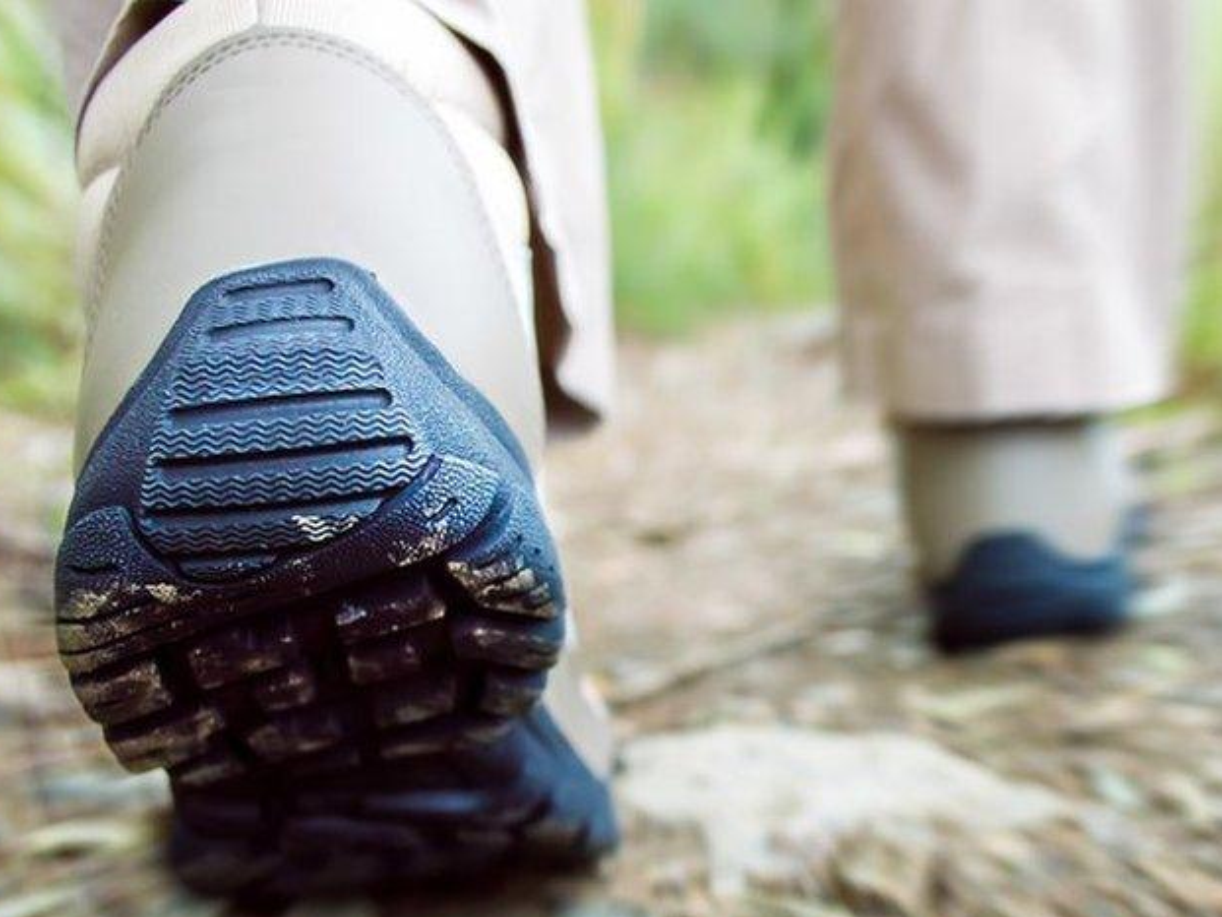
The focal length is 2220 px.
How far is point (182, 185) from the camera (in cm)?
50.3
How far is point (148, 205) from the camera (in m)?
0.505
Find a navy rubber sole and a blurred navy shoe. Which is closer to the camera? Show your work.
Navy rubber sole: pixel (323, 603), depth ≈ 47.9 cm
Blurred navy shoe: pixel (1020, 528), depth ≈ 73.4 cm
Compare the depths: 47.9 < 73.4
Closer: navy rubber sole
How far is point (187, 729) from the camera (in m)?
0.496
